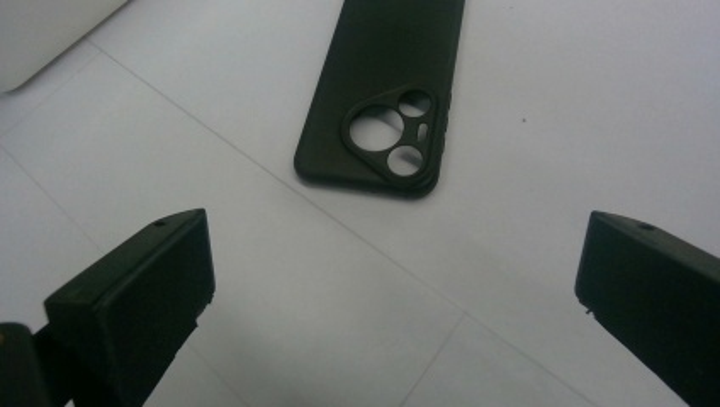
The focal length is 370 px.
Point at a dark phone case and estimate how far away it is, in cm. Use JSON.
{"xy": [393, 46], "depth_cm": 22.2}
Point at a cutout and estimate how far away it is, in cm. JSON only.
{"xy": [406, 156], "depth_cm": 19.7}
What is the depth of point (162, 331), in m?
0.07
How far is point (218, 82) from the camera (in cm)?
24.2
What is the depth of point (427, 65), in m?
0.21
